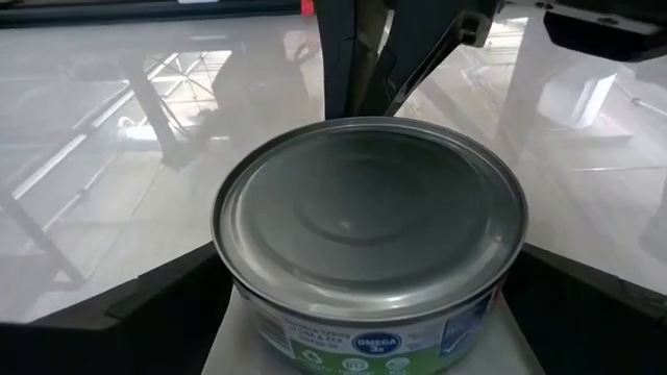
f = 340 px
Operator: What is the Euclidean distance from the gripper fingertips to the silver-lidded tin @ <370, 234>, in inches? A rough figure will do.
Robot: The straight-line distance between the gripper tips and the silver-lidded tin @ <370, 234> is 1 in.
